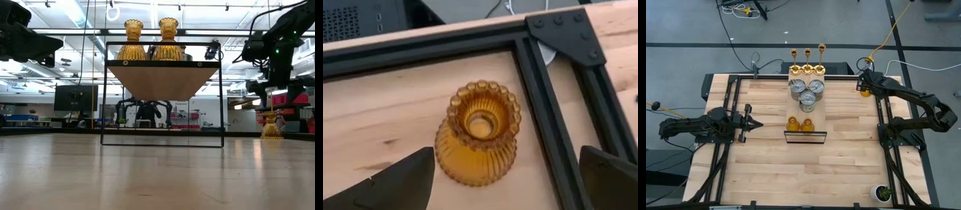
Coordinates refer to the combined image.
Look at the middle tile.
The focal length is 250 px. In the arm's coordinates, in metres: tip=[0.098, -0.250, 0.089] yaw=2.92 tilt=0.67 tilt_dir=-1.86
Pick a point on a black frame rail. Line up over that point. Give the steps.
Black frame rail: pixel (549, 139)
Going straight down, the gripper lands at: (494, 170)
Gap right in the picture ≈ 0.045 m
Gap up in the picture ≈ 0.027 m
Picture right, in the arm's axes = (cos(yaw), sin(yaw)) = (cos(2.92), sin(2.92)) = (-0.976, 0.220)
Picture up, in the arm's axes = (-sin(yaw), cos(yaw)) = (-0.220, -0.976)
Move = gap right × picture right + gap up × picture up = 0.045 × (-0.976, 0.220) + 0.027 × (-0.220, -0.976) = (-0.050, -0.016) m
New position = tip + move = (0.098, -0.250) + (-0.050, -0.016) = (0.048, -0.266) m
Length of the move = √((-0.050)² + (-0.016)²) = 0.052 m
Lined up before moving (within 0.02 m)? 0.052 ≥ 0.02, so no
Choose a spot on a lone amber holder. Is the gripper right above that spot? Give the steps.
Lone amber holder: pixel (476, 134)
Going straight down, the gripper lands at: (494, 170)
Gap right in the picture ≈ -0.015 m
Gap up in the picture ≈ 0.015 m
Picture right, in the arm's axes = (cos(yaw), sin(yaw)) = (cos(2.92), sin(2.92)) = (-0.976, 0.220)
Picture up, in the arm's axes = (-sin(yaw), cos(yaw)) = (-0.220, -0.976)
Move = gap right × picture right + gap up × picture up = -0.015 × (-0.976, 0.220) + 0.015 × (-0.220, -0.976) = (0.011, -0.018) m
New position = tip + move = (0.098, -0.250) + (0.011, -0.018) = (0.109, -0.268) m
Length of the move = √(0.011² + (-0.018)²) = 0.021 m
Lined up (within 0.02 m)? 0.021 ≥ 0.02, so no
